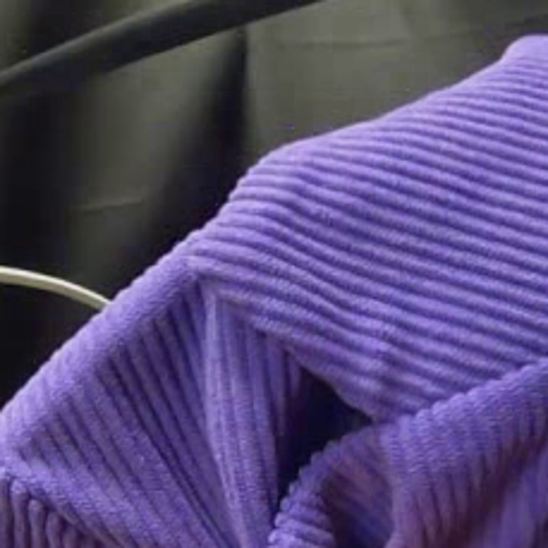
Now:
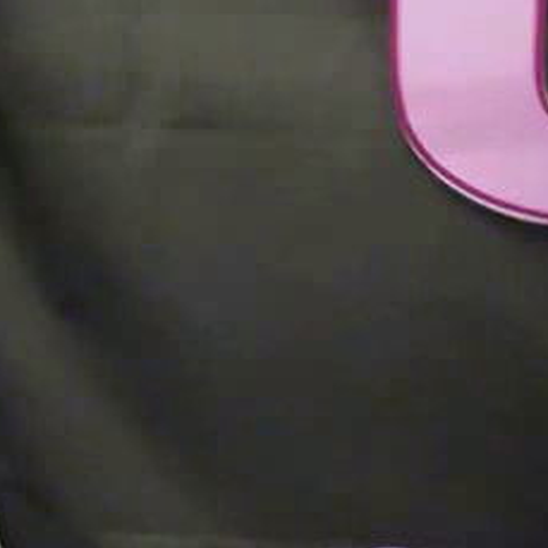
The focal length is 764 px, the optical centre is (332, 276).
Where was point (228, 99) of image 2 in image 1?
hidden
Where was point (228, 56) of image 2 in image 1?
hidden
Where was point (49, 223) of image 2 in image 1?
hidden
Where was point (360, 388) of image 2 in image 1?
out of view
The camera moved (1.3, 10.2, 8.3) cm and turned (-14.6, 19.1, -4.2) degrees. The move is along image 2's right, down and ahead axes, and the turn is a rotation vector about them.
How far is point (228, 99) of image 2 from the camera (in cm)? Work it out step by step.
In image 1: hidden, so can't triangulate
Depth by eye ≈ 49.0 cm
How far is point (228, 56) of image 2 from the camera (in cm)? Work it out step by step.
In image 1: hidden, so can't triangulate
Depth by eye ≈ 48.8 cm
